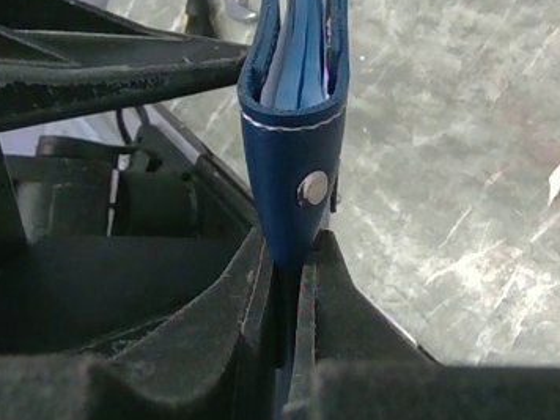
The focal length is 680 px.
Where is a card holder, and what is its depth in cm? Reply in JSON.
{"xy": [291, 88], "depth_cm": 11.1}
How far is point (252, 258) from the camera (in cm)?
12.1
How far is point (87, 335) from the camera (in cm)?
15.8
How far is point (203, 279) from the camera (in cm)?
17.3
